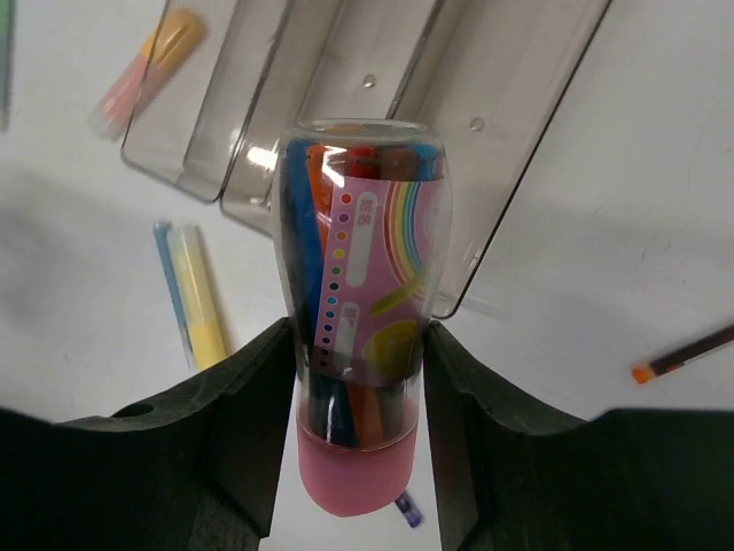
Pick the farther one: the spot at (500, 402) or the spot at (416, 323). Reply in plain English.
That would be the spot at (416, 323).
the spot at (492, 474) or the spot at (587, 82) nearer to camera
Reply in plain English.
That would be the spot at (492, 474).
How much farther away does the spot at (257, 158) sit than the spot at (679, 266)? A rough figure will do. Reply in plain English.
Depth difference is 0.06 meters.
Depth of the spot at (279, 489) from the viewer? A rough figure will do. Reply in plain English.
Depth: 0.35 meters.
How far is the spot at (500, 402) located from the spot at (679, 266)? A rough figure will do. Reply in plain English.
Approximately 0.25 meters.
